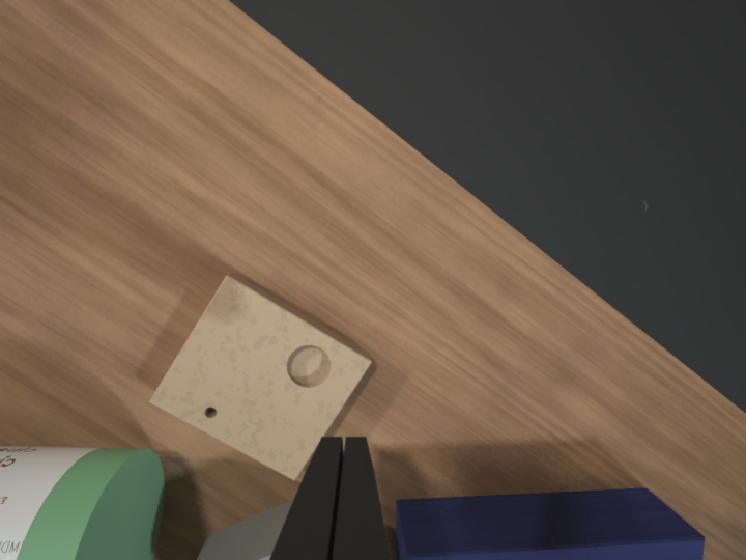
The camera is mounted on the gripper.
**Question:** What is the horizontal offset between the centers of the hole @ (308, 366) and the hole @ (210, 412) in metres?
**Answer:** 0.042

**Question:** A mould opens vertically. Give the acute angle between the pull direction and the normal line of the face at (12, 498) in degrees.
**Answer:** 64

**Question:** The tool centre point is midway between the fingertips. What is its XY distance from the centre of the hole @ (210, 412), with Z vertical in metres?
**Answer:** 0.053

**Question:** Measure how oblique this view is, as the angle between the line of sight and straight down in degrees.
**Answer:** 8

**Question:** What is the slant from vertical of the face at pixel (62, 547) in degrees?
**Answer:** 52

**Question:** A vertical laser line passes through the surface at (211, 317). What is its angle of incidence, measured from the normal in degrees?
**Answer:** 0

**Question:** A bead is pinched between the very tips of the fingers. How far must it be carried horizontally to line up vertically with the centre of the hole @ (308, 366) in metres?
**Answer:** 0.018

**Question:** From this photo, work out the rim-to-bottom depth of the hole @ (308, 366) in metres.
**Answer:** 0.004

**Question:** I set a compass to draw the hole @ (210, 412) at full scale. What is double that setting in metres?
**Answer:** 0.005

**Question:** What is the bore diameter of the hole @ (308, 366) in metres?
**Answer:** 0.017

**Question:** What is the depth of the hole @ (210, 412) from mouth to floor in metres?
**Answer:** 0.006

